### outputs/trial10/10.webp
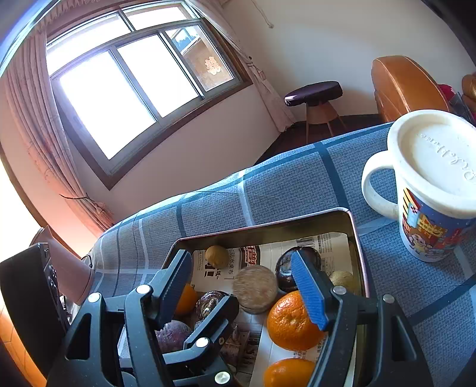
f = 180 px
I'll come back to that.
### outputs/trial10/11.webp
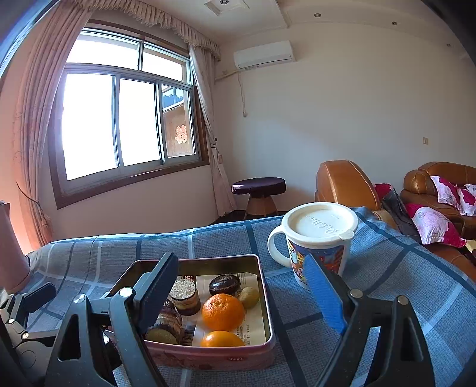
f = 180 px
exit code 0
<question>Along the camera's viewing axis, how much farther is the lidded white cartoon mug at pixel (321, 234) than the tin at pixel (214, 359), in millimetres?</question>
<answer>81</answer>
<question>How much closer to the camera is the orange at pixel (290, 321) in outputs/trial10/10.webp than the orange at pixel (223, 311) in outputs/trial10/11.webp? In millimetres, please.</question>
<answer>69</answer>
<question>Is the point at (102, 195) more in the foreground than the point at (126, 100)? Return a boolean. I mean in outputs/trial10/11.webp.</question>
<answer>true</answer>
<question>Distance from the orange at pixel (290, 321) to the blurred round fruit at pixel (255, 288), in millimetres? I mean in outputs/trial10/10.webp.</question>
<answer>44</answer>
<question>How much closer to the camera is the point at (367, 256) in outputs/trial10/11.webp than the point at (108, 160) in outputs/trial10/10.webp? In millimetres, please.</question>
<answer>776</answer>
